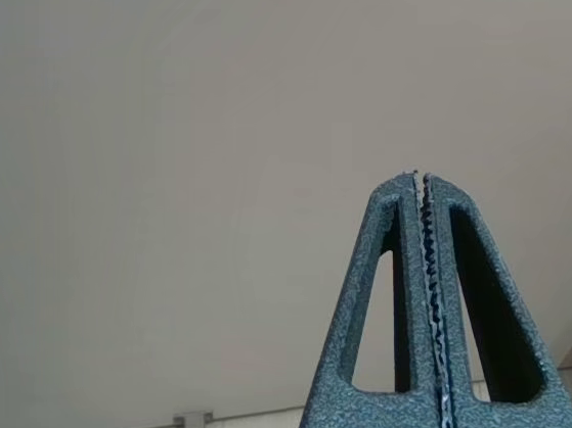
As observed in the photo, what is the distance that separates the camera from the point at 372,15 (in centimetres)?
63.3

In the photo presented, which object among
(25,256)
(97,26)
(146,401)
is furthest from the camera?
(146,401)

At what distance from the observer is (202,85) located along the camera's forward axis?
65.4 centimetres

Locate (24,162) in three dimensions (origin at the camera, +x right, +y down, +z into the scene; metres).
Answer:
(-0.257, -0.050, 0.678)

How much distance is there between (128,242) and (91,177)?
3.54 inches

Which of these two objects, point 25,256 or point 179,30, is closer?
point 179,30

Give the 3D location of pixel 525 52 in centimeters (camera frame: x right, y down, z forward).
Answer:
(25.0, -16.9, 67.3)

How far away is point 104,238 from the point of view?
0.741 meters

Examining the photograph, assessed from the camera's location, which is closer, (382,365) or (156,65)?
(156,65)

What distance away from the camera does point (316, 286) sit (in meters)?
0.820

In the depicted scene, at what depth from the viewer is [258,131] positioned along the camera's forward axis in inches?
27.13

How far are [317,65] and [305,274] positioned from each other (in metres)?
0.268

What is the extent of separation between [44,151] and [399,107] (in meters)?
0.359

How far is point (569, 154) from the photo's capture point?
2.476 ft

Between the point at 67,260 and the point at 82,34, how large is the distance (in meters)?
0.261

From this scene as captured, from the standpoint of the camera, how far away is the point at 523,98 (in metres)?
0.703

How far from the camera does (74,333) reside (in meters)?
0.812

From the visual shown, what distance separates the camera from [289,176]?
725 mm

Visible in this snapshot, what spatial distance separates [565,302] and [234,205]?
1.639ft

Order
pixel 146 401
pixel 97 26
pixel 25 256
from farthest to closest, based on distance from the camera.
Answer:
pixel 146 401 → pixel 25 256 → pixel 97 26

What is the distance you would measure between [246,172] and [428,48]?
0.229 m

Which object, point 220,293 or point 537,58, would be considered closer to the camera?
point 537,58

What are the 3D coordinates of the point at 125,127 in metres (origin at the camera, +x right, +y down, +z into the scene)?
(-0.157, -0.085, 0.669)
